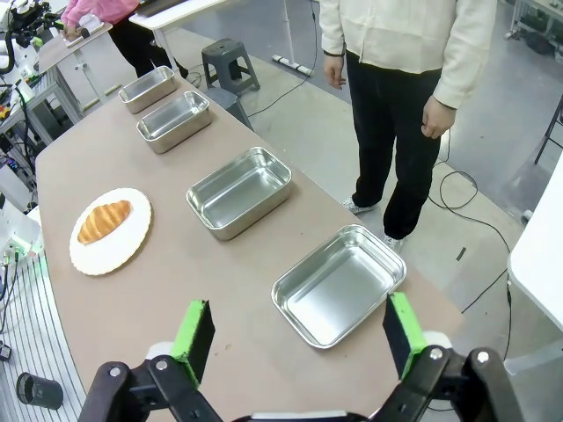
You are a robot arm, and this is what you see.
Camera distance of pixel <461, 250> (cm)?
140.8

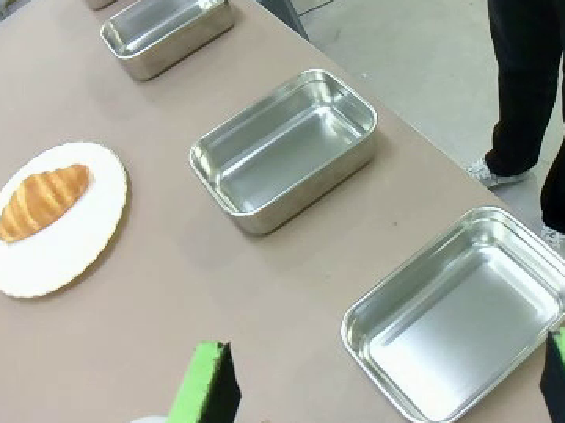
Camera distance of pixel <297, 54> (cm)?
72.7

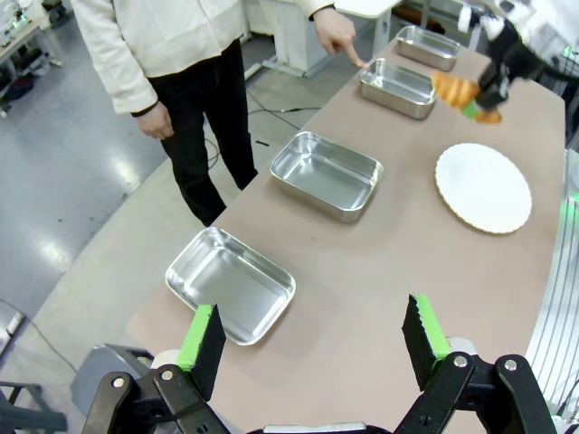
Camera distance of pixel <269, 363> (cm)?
46.2

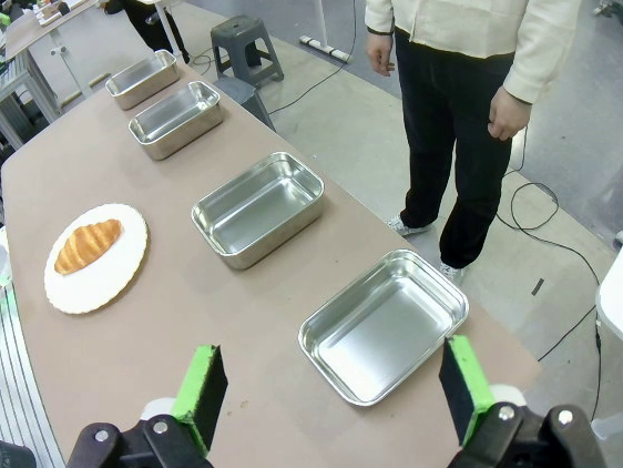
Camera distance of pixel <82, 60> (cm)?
317.7

